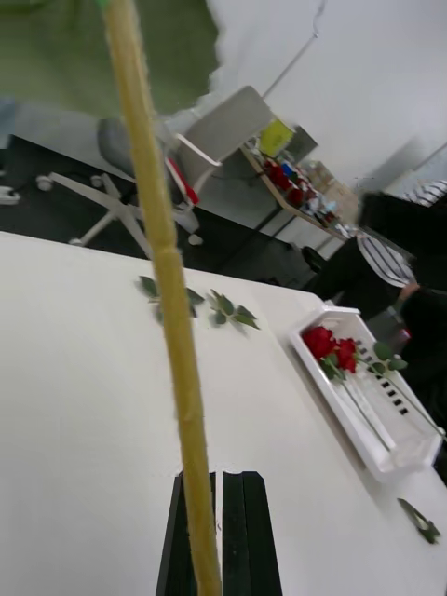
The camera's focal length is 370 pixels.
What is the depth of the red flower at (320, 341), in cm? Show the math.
Real size ≈ 6.3 cm
Edge pixels: (312, 329), (328, 353)
Apparent size = √((328 - 312)² + (353 - 329)²) = 29 px
Distance = focal length × real size / apparent size = 370 × 6.3 / 29 = 80.4 cm
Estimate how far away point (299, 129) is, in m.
2.630
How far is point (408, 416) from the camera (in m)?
0.908
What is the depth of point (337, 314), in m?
0.884
